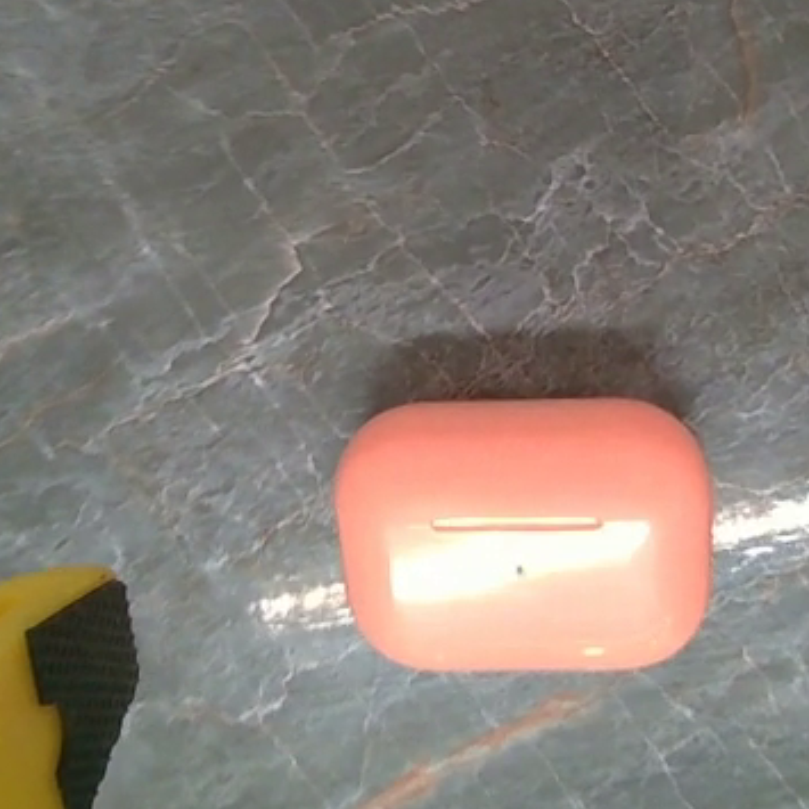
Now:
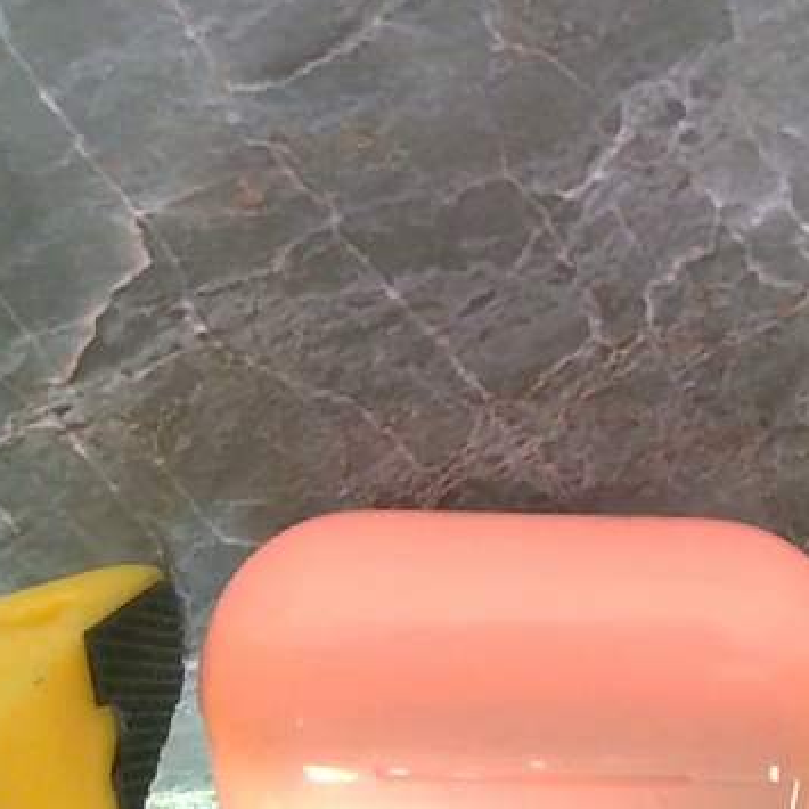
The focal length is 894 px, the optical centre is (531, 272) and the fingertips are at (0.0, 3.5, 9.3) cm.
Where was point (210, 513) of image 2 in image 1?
[333, 419]
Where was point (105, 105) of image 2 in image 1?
[278, 185]
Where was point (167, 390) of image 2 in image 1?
[309, 344]
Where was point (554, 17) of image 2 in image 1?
[513, 125]
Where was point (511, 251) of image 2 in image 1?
[498, 253]
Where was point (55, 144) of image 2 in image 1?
[251, 207]
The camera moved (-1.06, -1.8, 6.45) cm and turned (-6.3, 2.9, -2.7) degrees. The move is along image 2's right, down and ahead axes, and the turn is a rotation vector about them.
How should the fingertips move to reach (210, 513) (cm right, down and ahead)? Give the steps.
Same point in image 1: (333, 419)
Lens distortion: small
With the camera's turn undone = (333, 419) rotated by (6.3, -2.9, 2.7) degrees = (283, 310)
Parallax in y = 310 - 513 = -203 px
Pixels from centre = 310 - 272 = 38 px
Depth = (focal length * move down - pixels from centre * move ahead) / parallax = (894 * (-1.8) - 38 * 6.45) / (-203) = (-1609.2 - 245.1) / (-203) = -1854.3 / (-203) = 9.1 cm
Right of the camera = (x - centre x) * depth / focal length = (210 - 531) * 9.1 / 894 = -3.3 cm
Down from the camera = (y - centre y) * depth / focal length = (513 - 272) * 9.1 / 894 = 2.5 cm
Offset = (right, down, depth) - fingertips = (-3.3, 2.5, 9.1) - (0.0, 3.5, 9.3) = (-3.3, -1.0, -0.2) cm
Between the fingers? maybe
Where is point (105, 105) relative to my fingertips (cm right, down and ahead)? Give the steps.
Same point in image 1: (278, 185)
Lens distortion: small
With the camera's turn undone = (278, 185) rotated by (6.3, -2.9, 2.7) degrees = (230, 69)
Parallax in x = 230 - 105 = 125 px
Pixels from centre = 230 - 531 = -301 px
Depth = (focal length * move right - pixels from centre * move ahead) / parallax = (894 * (-1.06) - (-301) * 6.45) / 125 = (-947.64 - (-1941.45)) / 125 = 993.81 / 125 = 8.0 cm
Right of the camera = (x - centre x) * depth / focal length = (105 - 531) * 8.0 / 894 = -3.8 cm
Down from the camera = (y - centre y) * depth / focal length = (105 - 272) * 8.0 / 894 = -1.5 cm
Offset = (right, down, depth) - fingertips = (-3.8, -1.5, 8.0) - (0.0, 3.5, 9.3) = (-3.8, -5.0, -1.3) cm
Between the fingers? no
